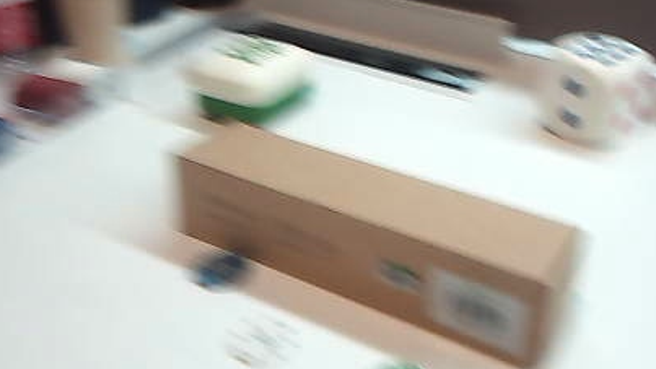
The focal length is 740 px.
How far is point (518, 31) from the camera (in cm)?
87.1
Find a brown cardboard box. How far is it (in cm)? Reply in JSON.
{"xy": [474, 269], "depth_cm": 42.9}
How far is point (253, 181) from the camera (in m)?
0.496
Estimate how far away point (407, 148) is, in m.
0.675
